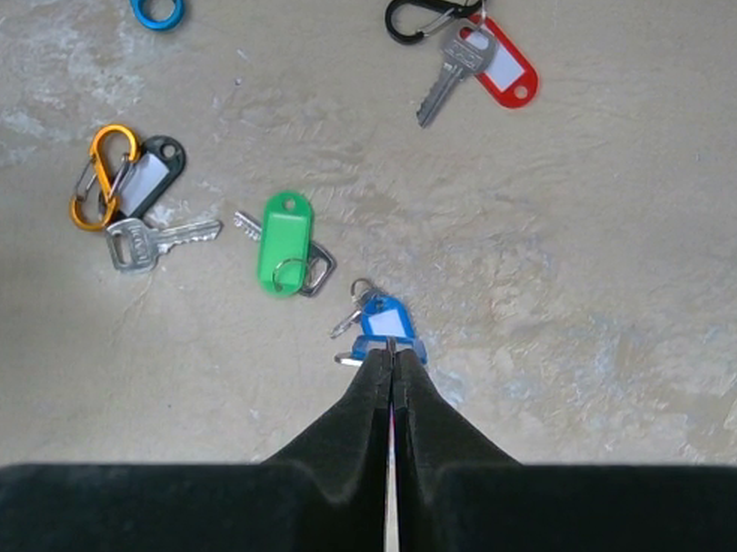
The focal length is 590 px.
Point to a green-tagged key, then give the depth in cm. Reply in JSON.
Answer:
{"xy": [283, 238], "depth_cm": 27.5}

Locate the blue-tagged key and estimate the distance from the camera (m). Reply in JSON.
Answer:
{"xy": [387, 325], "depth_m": 0.273}

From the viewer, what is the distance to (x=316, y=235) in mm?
279

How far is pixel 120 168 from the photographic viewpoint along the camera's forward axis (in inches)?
10.82

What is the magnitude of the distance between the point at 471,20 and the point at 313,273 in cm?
13.9

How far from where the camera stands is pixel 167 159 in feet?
0.918

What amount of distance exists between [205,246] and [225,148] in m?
0.046

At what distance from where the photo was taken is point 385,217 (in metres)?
0.278

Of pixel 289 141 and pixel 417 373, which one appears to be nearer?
pixel 417 373

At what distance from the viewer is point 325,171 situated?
0.279m

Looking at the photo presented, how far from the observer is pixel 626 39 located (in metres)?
0.274

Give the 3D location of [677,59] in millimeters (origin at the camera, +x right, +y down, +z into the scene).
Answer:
(146, -103, 273)

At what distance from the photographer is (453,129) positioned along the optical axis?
277 mm

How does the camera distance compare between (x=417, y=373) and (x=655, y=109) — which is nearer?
(x=417, y=373)

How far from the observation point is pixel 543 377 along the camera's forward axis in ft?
0.903

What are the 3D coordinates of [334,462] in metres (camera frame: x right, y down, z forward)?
(-0.005, 0.025, 0.078)

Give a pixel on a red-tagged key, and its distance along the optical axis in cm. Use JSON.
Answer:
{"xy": [489, 65], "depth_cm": 27.4}

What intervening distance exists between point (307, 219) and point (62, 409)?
149 mm

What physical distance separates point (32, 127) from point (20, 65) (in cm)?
3.0
